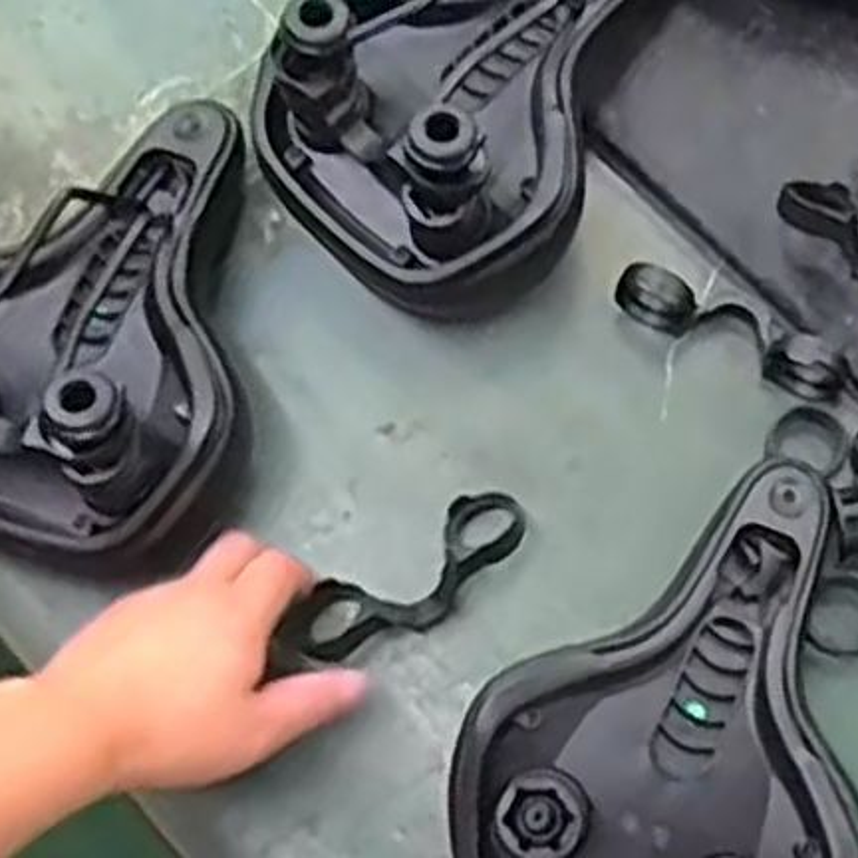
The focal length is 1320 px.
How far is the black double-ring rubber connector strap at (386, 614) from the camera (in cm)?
66.3
